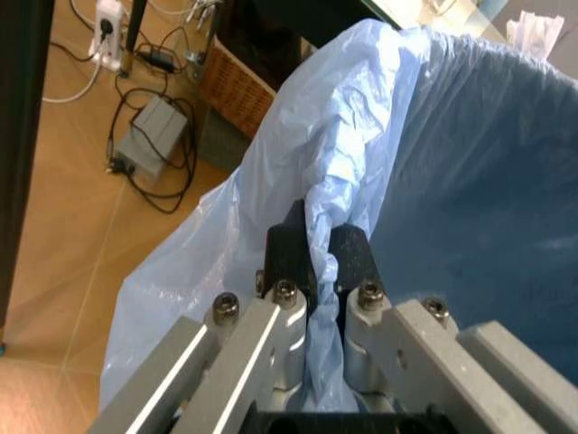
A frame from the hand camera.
<question>The spot at pixel [31, 58] vs the spot at pixel [476, 63], which is nearer the lens?</question>
<answer>Pretty sure it's the spot at pixel [476, 63].</answer>
<question>Seen from the camera, which is farther off, the spot at pixel [179, 49] or the spot at pixel [522, 161]?</question>
<answer>The spot at pixel [179, 49] is further away.</answer>
<question>What's the range from the camera to the spot at pixel [461, 63]?</question>
<answer>Estimated at 15cm.</answer>
